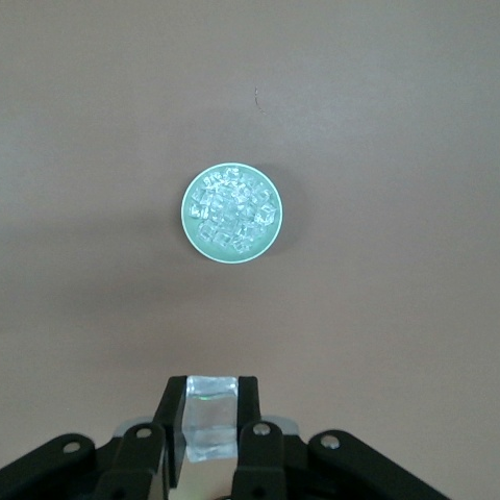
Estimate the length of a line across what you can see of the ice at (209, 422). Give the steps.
Physical size ≈ 2.9 cm
Edge pixels: (209, 377), (209, 459)
Apparent size = 459 − 377 = 82 px
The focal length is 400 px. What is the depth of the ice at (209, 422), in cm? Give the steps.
Depth = focal length × physical size ÷ apparent size = 400 × 2.9 ÷ 82 = 14.1 cm
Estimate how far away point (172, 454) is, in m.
0.12
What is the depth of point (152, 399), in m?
0.66
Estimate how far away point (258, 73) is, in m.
0.54
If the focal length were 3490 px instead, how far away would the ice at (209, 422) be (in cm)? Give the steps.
Depth = focal length × physical size ÷ apparent size = 3490 × 2.9 ÷ 82 = 123.4 cm
